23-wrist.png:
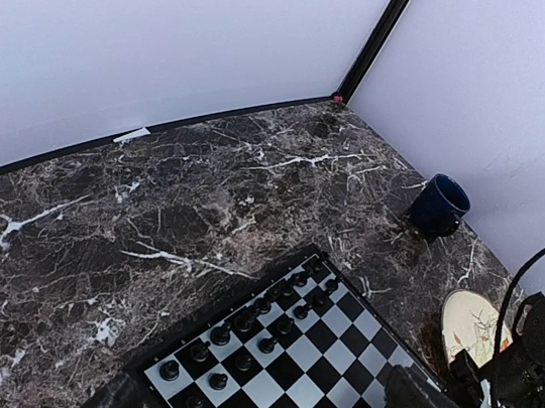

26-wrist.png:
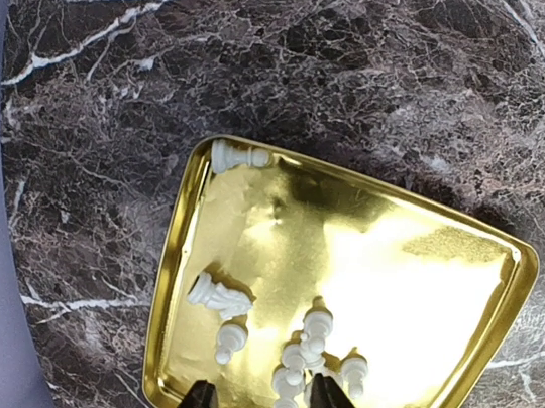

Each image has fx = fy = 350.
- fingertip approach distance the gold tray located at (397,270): 6.7 centimetres
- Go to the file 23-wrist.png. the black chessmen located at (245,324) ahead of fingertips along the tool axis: 19.1 centimetres
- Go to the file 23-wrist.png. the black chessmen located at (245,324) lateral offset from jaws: 1.4 centimetres left
